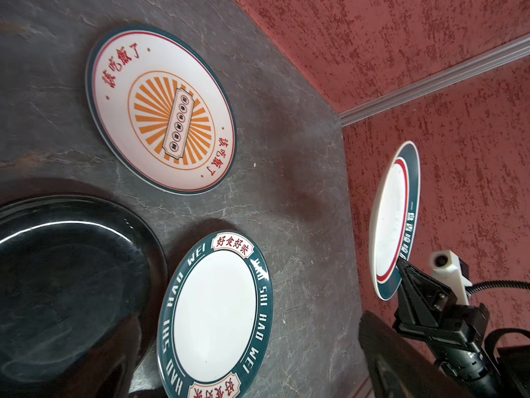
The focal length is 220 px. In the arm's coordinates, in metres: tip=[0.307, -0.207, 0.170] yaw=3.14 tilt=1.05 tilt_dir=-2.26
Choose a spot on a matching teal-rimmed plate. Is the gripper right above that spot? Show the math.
Matching teal-rimmed plate: pixel (215, 315)
Where the gripper would land: (114, 295)
Offset right in the picture: about 0.115 m
Offset up in the picture: about -0.032 m
Picture right, in the arm's axes = (cos(yaw), sin(yaw)) = (cos(3.14), sin(3.14)) = (-1.000, 0.002)
Picture up, in the arm's axes = (-sin(yaw), cos(yaw)) = (-0.002, -1.000)
Move = offset right * picture right + offset up * picture up = 0.115 * (-1.000, 0.002) + (-0.032) * (-0.002, -1.000) = (-0.115, 0.032) m
New position = tip + move = (0.307, -0.207) + (-0.115, 0.032) = (0.192, -0.175) m
Distance to move = sqrt((-0.115)^2 + 0.032^2) = 0.119 m
Lined up (within 0.02 m)? 0.119 >= 0.02, so no
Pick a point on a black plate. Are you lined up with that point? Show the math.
Black plate: pixel (52, 266)
Where the gripper would land: (114, 295)
Offset right in the picture: about -0.045 m
Offset up in the picture: about 0.023 m
Picture right, in the arm's axes = (cos(yaw), sin(yaw)) = (cos(3.14), sin(3.14)) = (-1.000, 0.002)
Picture up, in the arm's axes = (-sin(yaw), cos(yaw)) = (-0.002, -1.000)
Move = offset right * picture right + offset up * picture up = -0.045 * (-1.000, 0.002) + 0.023 * (-0.002, -1.000) = (0.045, -0.023) m
New position = tip + move = (0.307, -0.207) + (0.045, -0.023) = (0.352, -0.230) m
Distance to move = sqrt(0.045^2 + (-0.023)^2) = 0.051 m
Lined up (within 0.02 m)? 0.051 >= 0.02, so no
